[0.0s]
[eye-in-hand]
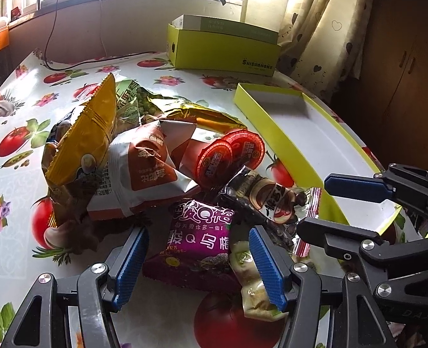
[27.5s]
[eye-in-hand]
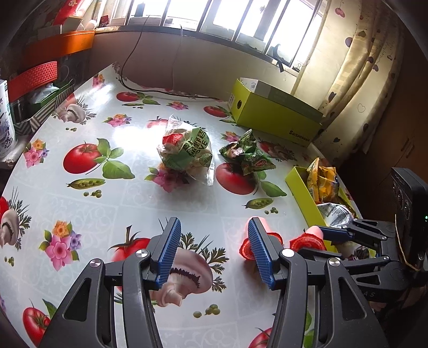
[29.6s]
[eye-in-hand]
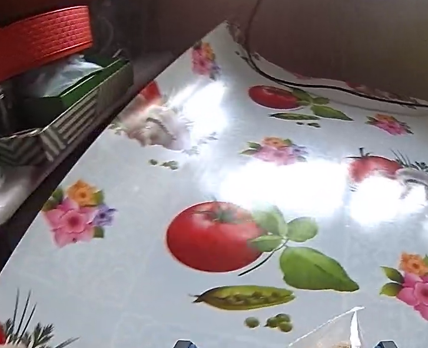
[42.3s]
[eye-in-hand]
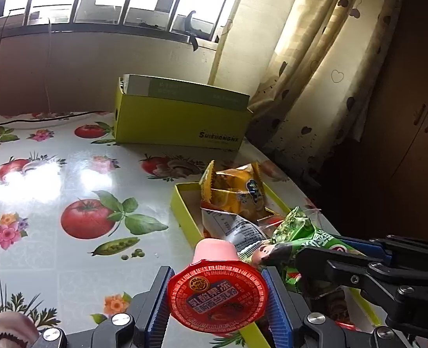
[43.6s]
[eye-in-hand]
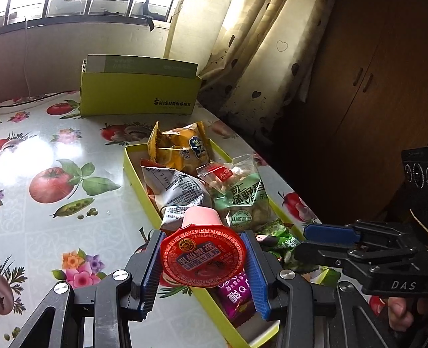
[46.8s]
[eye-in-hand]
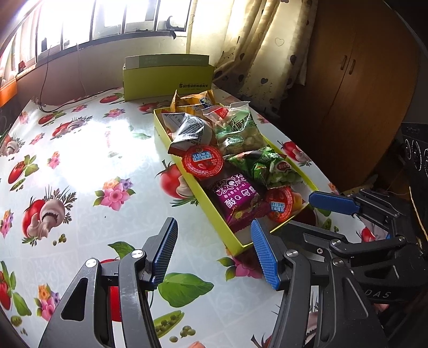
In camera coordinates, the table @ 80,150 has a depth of 0.228 m.
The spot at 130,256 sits 0.072 m from the camera.
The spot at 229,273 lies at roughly 0.149 m from the camera.
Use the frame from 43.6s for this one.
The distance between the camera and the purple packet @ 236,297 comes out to 0.155 m.
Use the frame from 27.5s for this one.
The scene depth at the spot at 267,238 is 0.091 m.
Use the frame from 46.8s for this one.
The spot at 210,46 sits 0.482 m from the camera.
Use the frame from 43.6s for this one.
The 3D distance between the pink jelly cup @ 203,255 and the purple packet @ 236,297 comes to 0.089 m.
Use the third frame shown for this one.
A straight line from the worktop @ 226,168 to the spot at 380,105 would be 0.268 m long.
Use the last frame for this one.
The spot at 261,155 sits 0.179 m from the camera.
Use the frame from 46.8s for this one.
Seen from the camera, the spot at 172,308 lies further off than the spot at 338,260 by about 0.054 m.
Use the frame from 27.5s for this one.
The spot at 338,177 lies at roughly 0.404 m from the camera.
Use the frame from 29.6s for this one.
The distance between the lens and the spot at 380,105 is 0.449 m.
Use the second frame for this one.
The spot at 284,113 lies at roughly 0.388 m from the camera.
